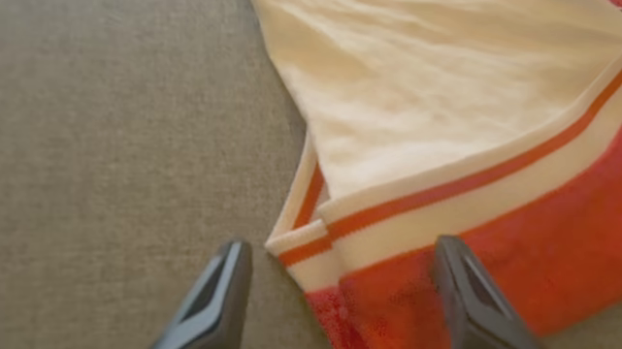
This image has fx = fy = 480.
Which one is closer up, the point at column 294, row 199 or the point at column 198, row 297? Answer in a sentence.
From the camera's viewpoint, the closer of the point at column 294, row 199 and the point at column 198, row 297 is the point at column 198, row 297.
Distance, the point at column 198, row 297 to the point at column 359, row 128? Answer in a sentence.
The distance from the point at column 198, row 297 to the point at column 359, row 128 is 2.7 in.
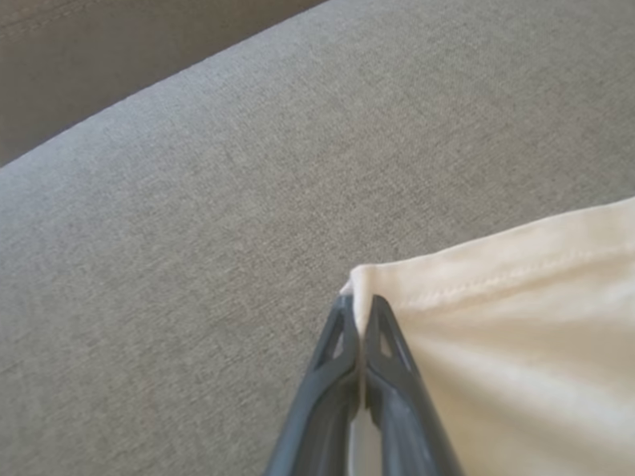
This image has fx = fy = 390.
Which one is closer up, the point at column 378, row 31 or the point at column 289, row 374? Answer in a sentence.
From the camera's viewpoint, the closer of the point at column 378, row 31 and the point at column 289, row 374 is the point at column 289, row 374.
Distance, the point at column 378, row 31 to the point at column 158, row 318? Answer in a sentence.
The distance from the point at column 378, row 31 to the point at column 158, row 318 is 4.9 in.
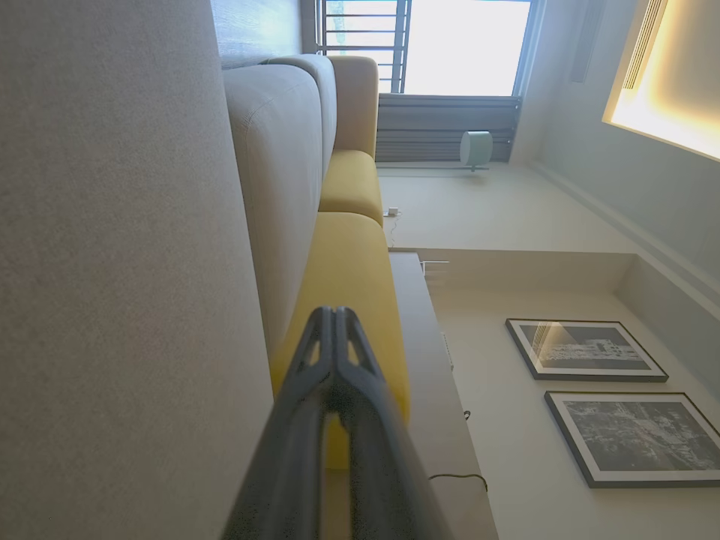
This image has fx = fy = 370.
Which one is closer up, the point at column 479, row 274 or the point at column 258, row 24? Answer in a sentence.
From the camera's viewpoint, the closer of the point at column 479, row 274 and the point at column 258, row 24 is the point at column 258, row 24.
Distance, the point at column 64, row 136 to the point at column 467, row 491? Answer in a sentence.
The distance from the point at column 64, row 136 to the point at column 467, row 491 is 43.1 in.
